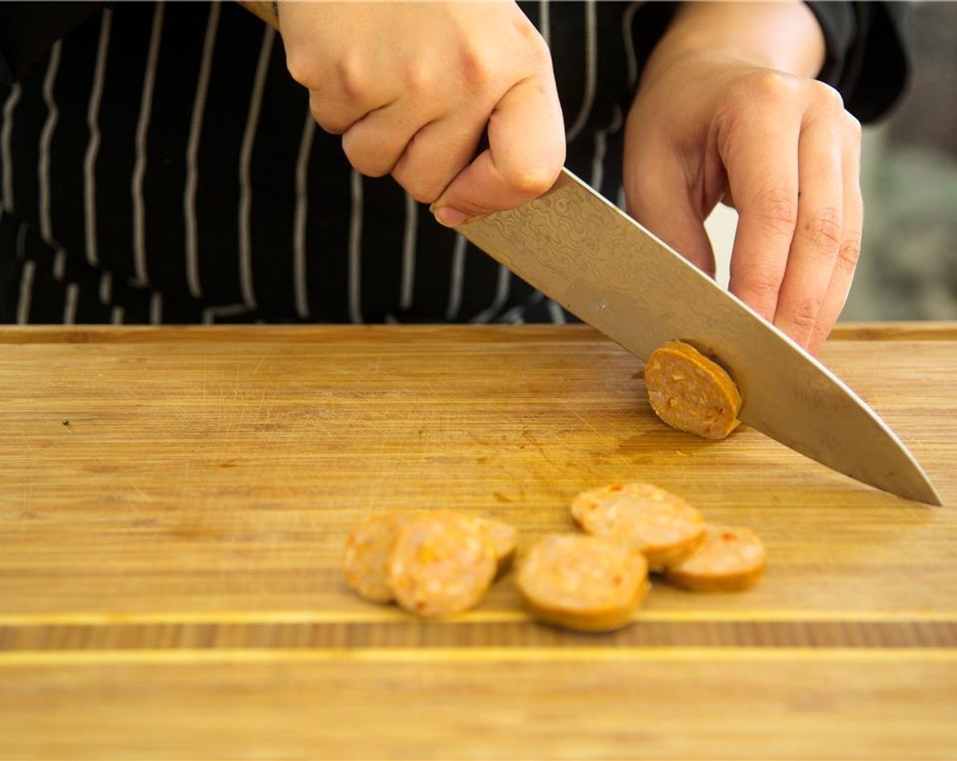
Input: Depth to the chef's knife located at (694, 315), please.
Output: 56 cm
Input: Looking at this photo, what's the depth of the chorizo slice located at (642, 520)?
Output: 49 cm
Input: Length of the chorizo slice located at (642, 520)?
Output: 4 cm
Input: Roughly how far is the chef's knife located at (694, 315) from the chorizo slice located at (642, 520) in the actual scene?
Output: 10 cm
